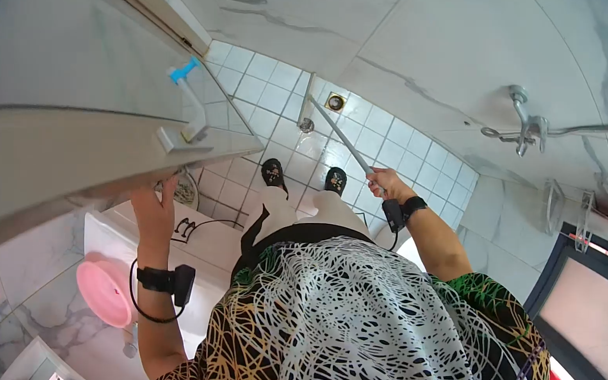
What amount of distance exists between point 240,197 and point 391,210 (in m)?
1.020

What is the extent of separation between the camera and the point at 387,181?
0.552m

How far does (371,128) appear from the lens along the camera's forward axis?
131.8 centimetres

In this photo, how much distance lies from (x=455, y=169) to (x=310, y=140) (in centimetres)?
97.2

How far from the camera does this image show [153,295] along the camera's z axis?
293 mm

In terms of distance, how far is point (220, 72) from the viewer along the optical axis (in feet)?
3.973

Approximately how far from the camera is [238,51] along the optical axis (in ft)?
3.900

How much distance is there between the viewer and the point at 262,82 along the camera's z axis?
1.234m

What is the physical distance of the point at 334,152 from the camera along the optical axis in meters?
1.343

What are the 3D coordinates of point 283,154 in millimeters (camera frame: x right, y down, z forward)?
(-112, -195, 1324)

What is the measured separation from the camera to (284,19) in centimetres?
72.4

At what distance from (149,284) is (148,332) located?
9.4cm

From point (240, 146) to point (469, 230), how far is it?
60.84 inches

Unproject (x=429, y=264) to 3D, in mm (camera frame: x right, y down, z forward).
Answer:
(235, 139, 392)

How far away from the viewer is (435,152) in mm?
1346

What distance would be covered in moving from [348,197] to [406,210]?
0.890 m

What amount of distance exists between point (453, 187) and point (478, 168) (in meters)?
0.229

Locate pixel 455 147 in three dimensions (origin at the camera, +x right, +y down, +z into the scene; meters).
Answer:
(0.918, -0.262, 1.242)
